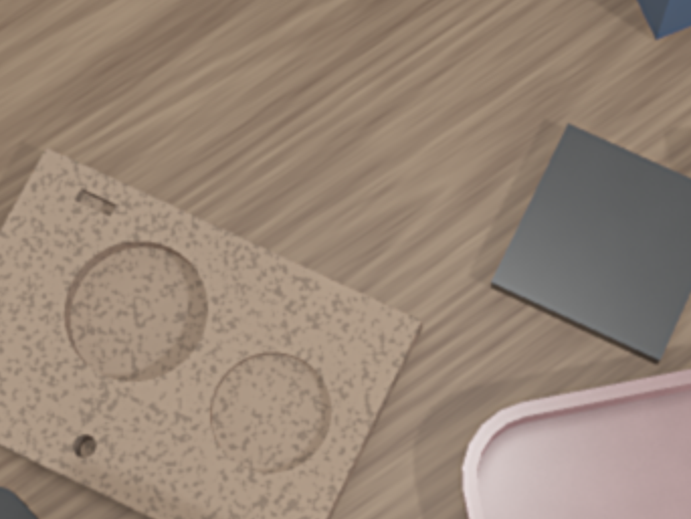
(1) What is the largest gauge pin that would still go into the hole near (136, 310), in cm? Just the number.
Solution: 5
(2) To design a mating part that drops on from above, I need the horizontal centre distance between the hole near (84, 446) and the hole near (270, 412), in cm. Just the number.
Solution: 6
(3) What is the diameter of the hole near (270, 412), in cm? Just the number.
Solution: 4
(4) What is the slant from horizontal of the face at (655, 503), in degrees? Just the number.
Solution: 0
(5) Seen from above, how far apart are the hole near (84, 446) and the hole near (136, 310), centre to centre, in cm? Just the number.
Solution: 5
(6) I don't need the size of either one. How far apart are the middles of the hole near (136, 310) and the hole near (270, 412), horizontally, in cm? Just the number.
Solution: 6
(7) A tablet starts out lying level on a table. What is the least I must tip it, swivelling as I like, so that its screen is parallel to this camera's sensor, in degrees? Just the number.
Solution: 14
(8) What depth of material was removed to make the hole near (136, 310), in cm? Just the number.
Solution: 1
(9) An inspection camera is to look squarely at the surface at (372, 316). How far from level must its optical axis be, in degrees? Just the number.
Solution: 90
